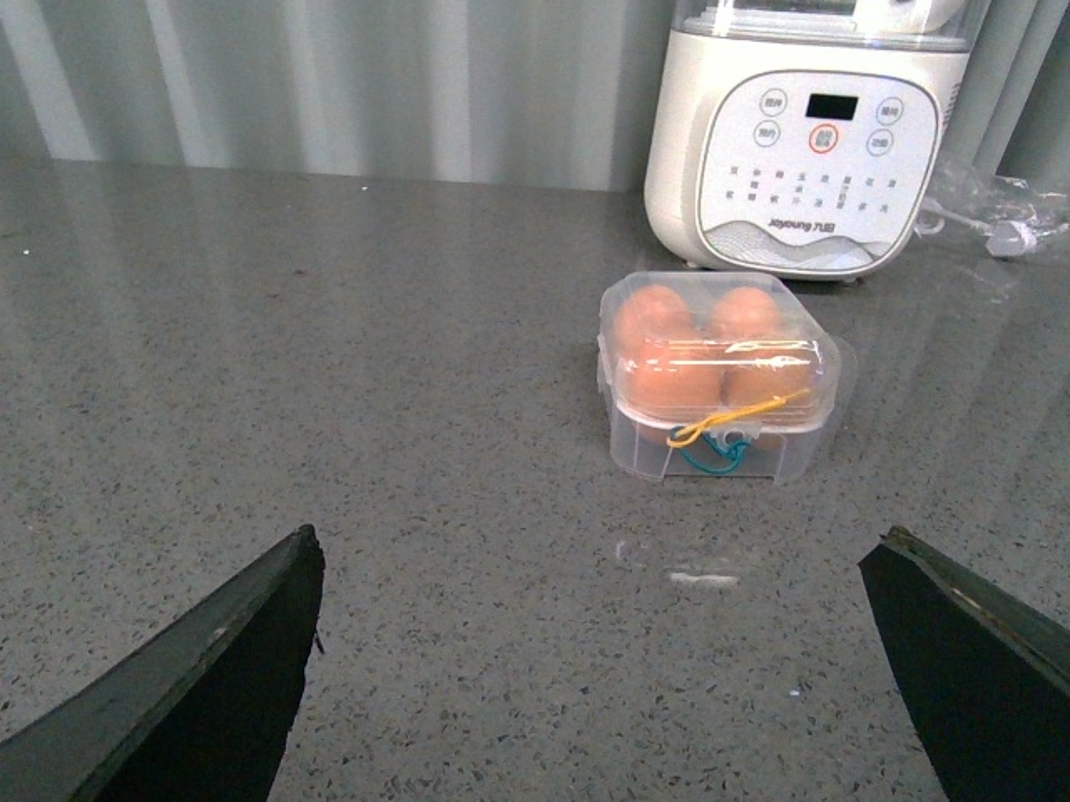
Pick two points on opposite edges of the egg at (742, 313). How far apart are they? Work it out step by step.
Physical span ≈ 3.3 cm
Edge pixels: (709, 313), (779, 313)
Apparent span = 779 − 709 = 70 px
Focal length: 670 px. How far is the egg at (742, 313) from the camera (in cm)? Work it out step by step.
Distance = focal length × physical span / apparent span = 670 × 3.3 / 70 = 31.6 cm
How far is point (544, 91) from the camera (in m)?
0.69
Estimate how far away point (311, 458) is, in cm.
30.8
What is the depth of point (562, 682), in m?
0.21
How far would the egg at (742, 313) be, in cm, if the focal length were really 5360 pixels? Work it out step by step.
Distance = focal length × physical span / apparent span = 5360 × 3.3 / 70 = 252.7 cm
